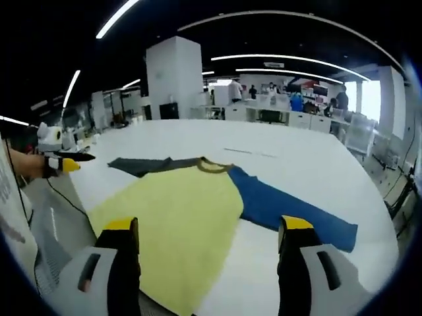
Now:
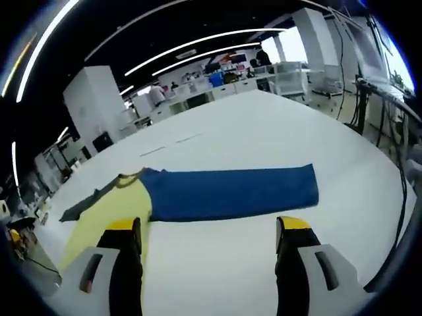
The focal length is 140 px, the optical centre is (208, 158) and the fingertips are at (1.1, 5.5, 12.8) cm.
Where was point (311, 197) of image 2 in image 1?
[348, 246]
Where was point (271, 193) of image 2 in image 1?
[326, 232]
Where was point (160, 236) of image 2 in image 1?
[247, 233]
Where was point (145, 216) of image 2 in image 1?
[235, 212]
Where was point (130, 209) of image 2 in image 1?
[213, 198]
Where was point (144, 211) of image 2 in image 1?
[234, 207]
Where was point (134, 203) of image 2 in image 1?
[219, 193]
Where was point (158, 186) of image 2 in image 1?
[248, 189]
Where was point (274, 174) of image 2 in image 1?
[334, 221]
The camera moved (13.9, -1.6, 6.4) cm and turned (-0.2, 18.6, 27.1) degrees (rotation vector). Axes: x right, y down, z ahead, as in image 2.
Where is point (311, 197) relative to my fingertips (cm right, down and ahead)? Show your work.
Same point in image 1: (348, 246)
Lens distortion: too large to triangulate
Depth by eye ≈ 16.0 cm
Right of the camera ≈ 15.3 cm
Down from the camera ≈ 5.8 cm
From the fingertips = (right, down, depth) − fingertips = (15.3, 5.8, 16.0) − (1.1, 5.5, 12.8) = (14.2, 0.3, 3.2) cm
Between the fingers? no
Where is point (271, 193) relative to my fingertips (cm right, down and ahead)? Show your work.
Same point in image 1: (326, 232)
Lens distortion: large, but it has little effect on this depth
Corrected for the turn = (326, 232) rotated by (0.2, -18.6, -27.1) degrees = (279, 176)
Disparity in y = 176 − 193 = -17 px
Pixels from centre = 176 − 158 = 18 px
Depth = (focal length × move down − pixels from centre × move ahead) ÷ disparity = (140 × (-1.6) − 18 × 6.4) ÷ (-17) = (-224 − 115.2) ÷ (-17) = -339.2 ÷ (-17) = 20.0 cm
Right of the camera ≈ 10.1 cm
Down from the camera ≈ 5.6 cm
From the fingertips = (right, down, depth) − fingertips = (10.1, 5.6, 20.0) − (1.1, 5.5, 12.8) = (9.0, 0.1, 7.2) cm
Between the fingers? no
